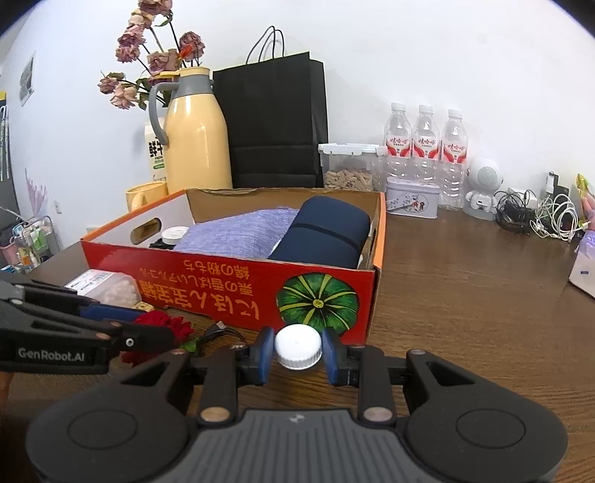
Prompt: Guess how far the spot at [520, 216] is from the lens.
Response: 0.447m

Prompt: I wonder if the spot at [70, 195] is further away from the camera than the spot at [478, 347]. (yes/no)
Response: yes

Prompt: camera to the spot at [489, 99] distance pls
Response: 0.421m

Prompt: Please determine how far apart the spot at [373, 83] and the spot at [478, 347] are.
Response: 0.578m

